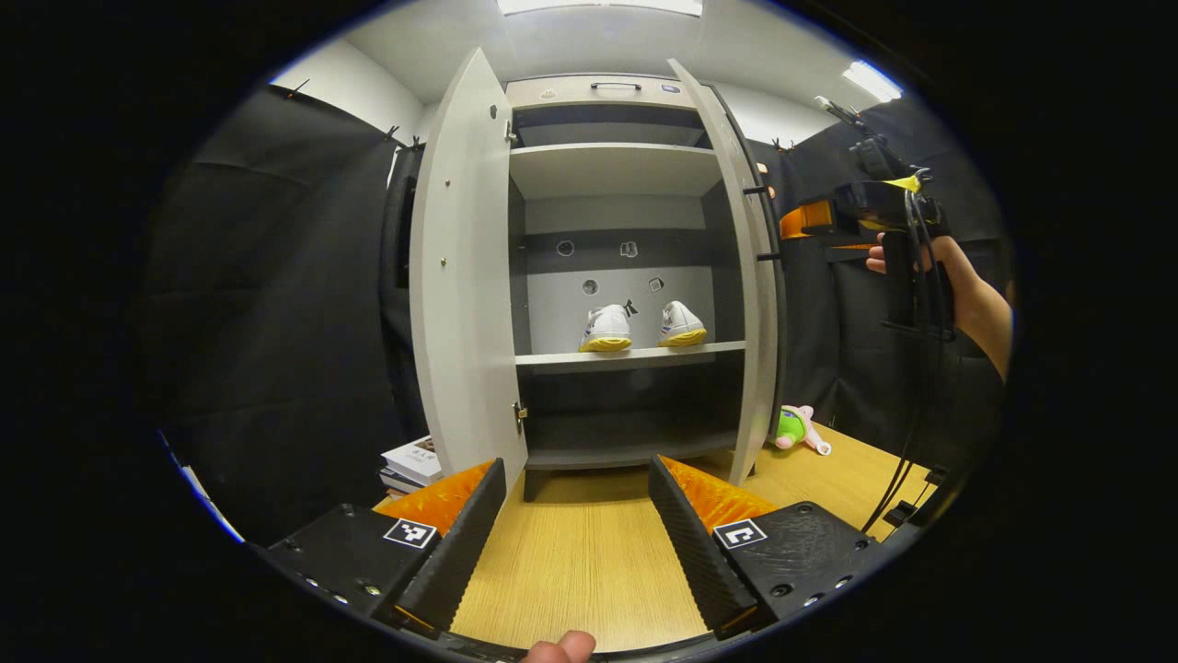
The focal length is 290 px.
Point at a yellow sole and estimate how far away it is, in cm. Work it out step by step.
Pixel: (693, 337)
Endpoints: (658, 346), (706, 334)
Apparent span = √((706 − 658)² + (346 − 334)²) = 49 px
Actual span ≈ 7.8 cm
Distance = focal length × actual span ÷ apparent span = 290 × 7.8 ÷ 49 = 46.2 cm
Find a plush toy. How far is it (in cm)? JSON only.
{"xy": [795, 429], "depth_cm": 49.9}
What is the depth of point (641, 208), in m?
0.69
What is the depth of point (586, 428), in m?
0.58
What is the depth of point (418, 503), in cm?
8.7
